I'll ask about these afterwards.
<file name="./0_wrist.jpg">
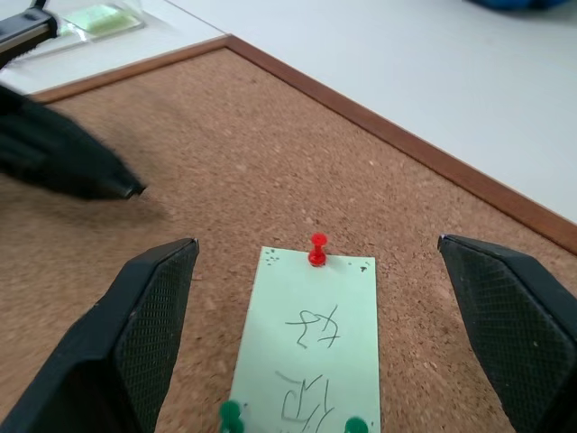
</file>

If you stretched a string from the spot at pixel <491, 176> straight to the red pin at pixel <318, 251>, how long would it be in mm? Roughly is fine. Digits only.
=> 121
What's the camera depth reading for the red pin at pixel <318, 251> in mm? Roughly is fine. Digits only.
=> 150
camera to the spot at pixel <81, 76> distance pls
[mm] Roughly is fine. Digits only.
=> 288
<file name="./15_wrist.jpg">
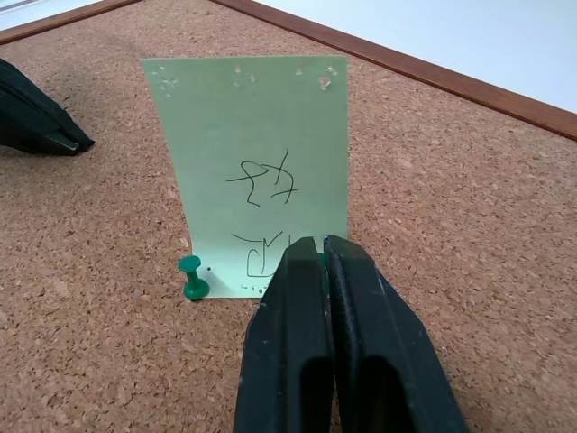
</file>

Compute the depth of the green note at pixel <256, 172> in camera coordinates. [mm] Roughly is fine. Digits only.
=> 103
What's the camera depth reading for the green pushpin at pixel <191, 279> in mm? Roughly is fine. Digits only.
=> 106
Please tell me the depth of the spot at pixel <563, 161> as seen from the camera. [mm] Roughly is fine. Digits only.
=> 144
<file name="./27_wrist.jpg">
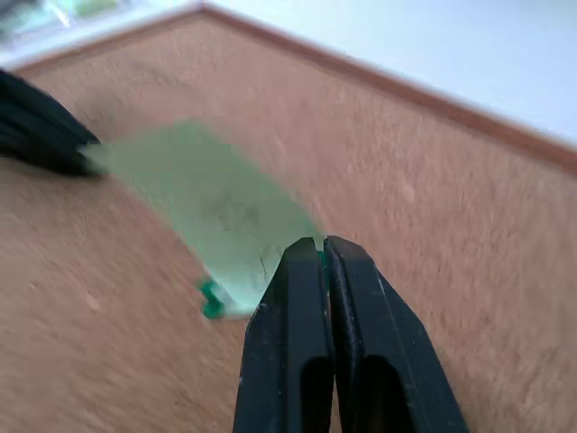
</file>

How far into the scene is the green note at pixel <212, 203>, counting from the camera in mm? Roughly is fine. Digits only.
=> 147
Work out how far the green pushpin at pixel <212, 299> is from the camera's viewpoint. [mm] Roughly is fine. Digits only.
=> 124
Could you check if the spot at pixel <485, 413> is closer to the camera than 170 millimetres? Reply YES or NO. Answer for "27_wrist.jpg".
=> YES
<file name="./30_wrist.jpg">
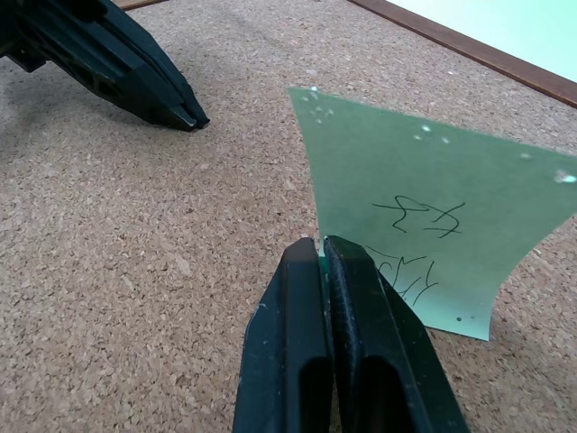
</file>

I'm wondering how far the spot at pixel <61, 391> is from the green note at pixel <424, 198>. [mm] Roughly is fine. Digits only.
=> 102
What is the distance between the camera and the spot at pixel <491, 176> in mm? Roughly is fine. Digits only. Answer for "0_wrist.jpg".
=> 200
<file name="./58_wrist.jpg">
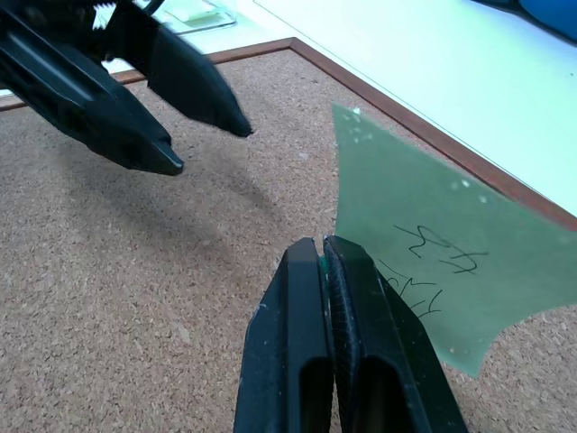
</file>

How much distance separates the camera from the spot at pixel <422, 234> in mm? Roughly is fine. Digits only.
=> 83
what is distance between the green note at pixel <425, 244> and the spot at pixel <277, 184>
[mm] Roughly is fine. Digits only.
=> 126
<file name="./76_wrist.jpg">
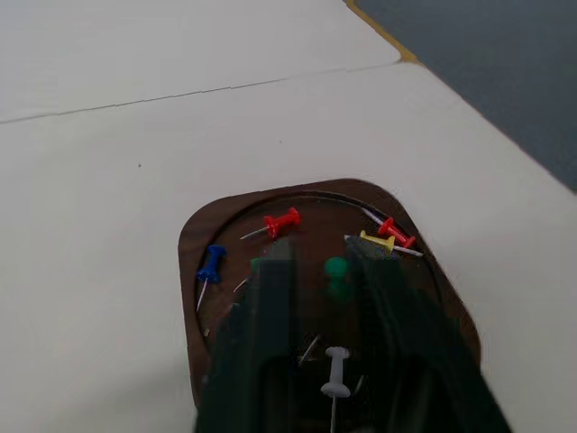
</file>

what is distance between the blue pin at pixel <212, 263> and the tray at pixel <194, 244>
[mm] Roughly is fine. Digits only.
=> 16
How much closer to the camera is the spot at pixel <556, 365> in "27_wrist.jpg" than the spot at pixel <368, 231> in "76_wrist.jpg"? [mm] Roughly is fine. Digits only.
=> 75
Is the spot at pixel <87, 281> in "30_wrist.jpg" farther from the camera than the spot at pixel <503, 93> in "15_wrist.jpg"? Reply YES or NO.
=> NO
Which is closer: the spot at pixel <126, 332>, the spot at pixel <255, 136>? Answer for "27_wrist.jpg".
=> spot at pixel <126, 332>
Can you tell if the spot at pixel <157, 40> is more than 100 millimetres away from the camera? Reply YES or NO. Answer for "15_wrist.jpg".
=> YES
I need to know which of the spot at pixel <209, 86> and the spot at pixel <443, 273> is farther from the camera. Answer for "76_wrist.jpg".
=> spot at pixel <209, 86>
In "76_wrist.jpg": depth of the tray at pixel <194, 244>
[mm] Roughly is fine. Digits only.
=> 168
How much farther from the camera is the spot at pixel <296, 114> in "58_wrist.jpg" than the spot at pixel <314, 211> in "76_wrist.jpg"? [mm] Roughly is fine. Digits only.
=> 68
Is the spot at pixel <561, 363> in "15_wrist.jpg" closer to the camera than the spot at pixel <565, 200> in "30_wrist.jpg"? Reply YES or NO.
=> NO
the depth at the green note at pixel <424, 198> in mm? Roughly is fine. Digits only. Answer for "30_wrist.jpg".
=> 80
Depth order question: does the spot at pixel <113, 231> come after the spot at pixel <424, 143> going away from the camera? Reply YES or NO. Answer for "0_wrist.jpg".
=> NO
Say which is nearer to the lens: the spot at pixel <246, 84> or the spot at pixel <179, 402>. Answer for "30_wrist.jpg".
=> spot at pixel <179, 402>
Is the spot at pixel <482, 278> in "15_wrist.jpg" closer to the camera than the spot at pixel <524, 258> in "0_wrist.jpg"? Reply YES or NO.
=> NO
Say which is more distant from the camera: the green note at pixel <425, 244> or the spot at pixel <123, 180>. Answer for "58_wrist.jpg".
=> spot at pixel <123, 180>
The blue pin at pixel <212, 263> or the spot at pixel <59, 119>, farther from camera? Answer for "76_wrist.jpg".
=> spot at pixel <59, 119>
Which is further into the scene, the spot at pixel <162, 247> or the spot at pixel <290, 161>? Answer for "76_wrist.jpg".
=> spot at pixel <290, 161>
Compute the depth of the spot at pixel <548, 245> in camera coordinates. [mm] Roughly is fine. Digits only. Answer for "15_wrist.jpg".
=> 117
